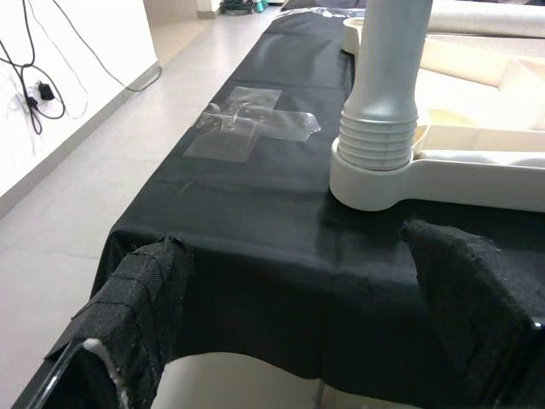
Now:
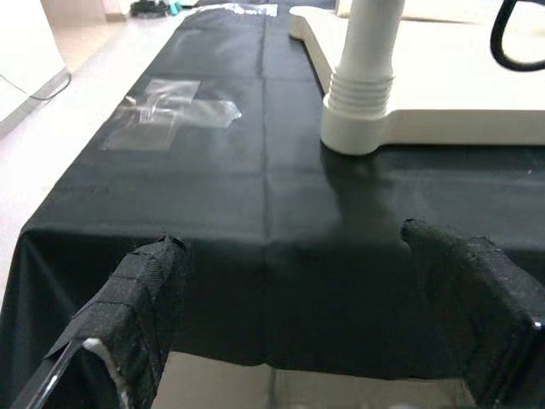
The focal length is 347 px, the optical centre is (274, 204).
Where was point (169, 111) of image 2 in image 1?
[250, 120]
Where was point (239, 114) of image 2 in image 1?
[319, 128]
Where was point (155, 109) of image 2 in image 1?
[236, 117]
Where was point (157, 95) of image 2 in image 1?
[240, 102]
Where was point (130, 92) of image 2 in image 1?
[215, 98]
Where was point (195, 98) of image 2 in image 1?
[275, 108]
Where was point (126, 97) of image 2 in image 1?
[210, 103]
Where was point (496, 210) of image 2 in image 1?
out of view
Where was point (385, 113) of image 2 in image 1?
moved
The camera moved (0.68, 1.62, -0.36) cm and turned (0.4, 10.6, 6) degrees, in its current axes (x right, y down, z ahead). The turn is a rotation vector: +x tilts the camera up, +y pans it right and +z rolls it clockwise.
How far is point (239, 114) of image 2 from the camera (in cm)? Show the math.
Same point in image 1: (319, 128)
Lens distortion: small
With the camera's turn undone = (319, 128) rotated by (-0.4, -10.6, -6) degrees = (247, 130)
Parallax in y = 130 - 114 = 16 px
Pixels from centre = 130 - 204 = -74 px
Depth = (focal length * move down - pixels from centre * move ahead) / parallax = (347 * 1.62 - (-74) * (-0.36)) / 16 = (562.14 - 26.64) / 16 = 535.5 / 16 = 33.5 cm
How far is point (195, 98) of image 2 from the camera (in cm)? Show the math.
Same point in image 1: (275, 108)
Lens distortion: small
With the camera's turn undone = (275, 108) rotated by (-0.4, -10.6, -6) degrees = (200, 113)
Parallax in y = 113 - 98 = 15 px
Pixels from centre = 113 - 204 = -91 px
Depth = (focal length * move down - pixels from centre * move ahead) / parallax = (347 * 1.62 - (-91) * (-0.36)) / 15 = (562.14 - 32.76) / 15 = 529.38 / 15 = 35.3 cm
